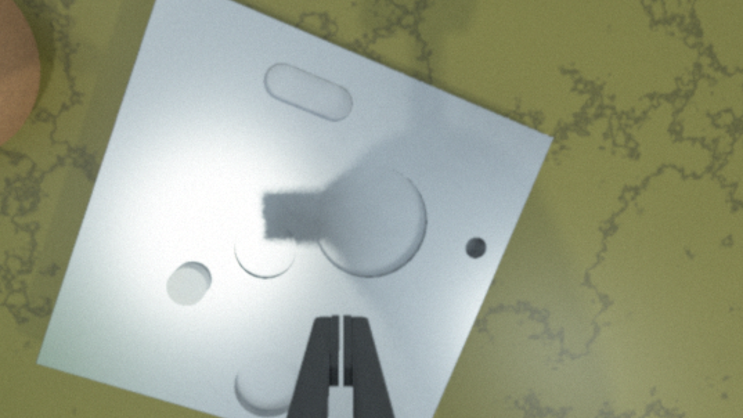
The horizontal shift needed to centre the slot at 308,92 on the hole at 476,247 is 0.108 m.
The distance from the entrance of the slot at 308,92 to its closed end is 0.006 m.
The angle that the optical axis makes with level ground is 78 deg.
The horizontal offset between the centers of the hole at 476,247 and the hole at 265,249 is 0.101 m.
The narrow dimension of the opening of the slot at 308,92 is 0.016 m.
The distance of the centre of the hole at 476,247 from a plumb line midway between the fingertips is 0.073 m.
